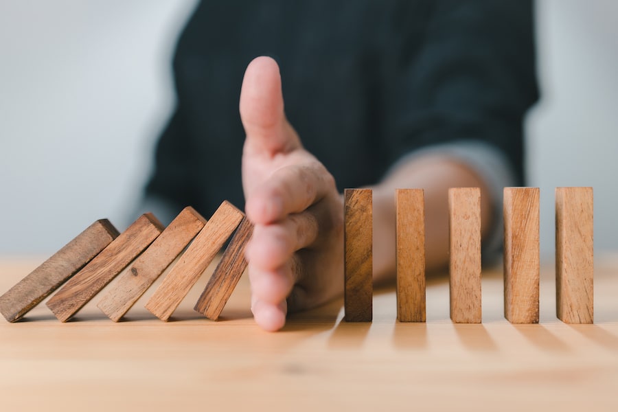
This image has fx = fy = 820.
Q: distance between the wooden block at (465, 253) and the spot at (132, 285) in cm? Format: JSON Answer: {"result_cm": 18.4}
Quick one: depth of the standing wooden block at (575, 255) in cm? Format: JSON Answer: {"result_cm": 44.5}
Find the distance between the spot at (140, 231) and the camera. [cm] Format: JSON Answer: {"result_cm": 46.2}
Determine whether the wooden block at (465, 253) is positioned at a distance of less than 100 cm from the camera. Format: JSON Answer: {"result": true}
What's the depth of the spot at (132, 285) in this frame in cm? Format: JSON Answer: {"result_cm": 45.7}
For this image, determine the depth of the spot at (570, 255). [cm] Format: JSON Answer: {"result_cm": 44.5}
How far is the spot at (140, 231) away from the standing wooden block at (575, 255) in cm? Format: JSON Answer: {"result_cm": 24.0}
